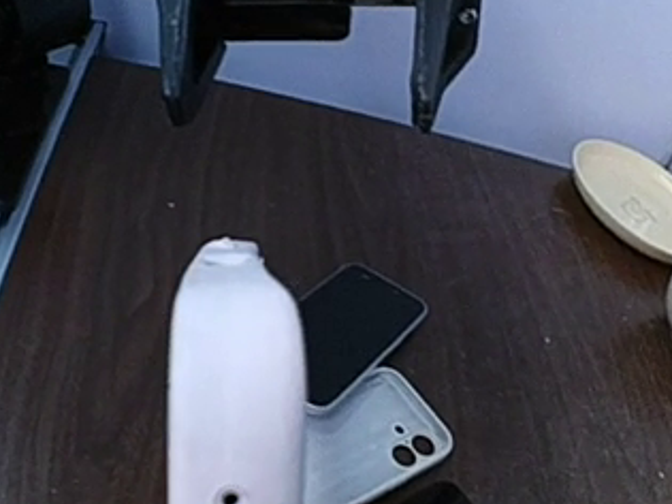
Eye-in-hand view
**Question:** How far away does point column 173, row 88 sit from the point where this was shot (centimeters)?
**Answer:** 21.2

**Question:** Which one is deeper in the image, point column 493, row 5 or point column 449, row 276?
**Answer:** point column 493, row 5

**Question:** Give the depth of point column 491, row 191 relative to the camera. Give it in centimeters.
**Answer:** 70.4

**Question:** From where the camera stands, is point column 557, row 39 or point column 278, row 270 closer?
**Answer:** point column 278, row 270

